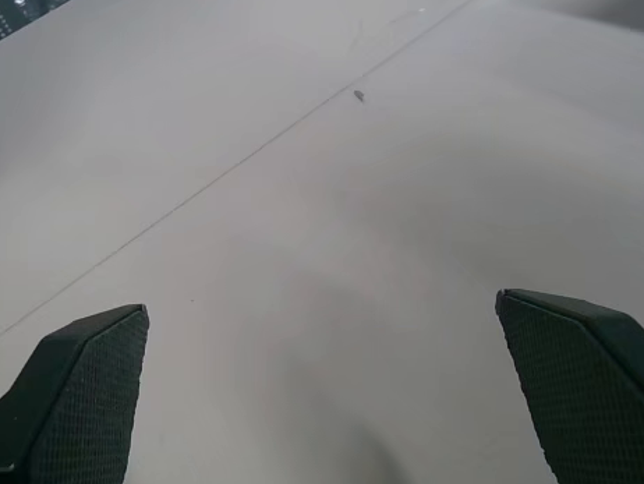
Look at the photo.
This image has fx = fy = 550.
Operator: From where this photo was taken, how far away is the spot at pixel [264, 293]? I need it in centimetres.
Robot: approximately 19.4 cm
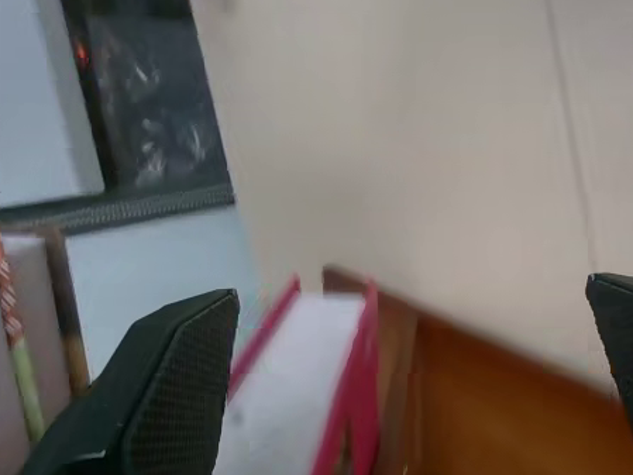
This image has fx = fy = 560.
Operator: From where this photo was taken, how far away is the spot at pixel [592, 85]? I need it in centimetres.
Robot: approximately 21.0 cm
